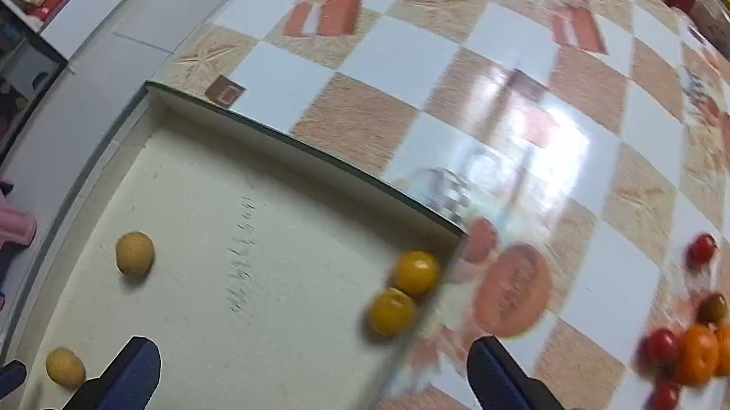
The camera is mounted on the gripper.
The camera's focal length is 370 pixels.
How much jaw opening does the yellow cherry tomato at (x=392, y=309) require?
2 cm

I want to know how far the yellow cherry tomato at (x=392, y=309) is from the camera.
16 cm

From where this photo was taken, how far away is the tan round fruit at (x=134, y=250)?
18 cm

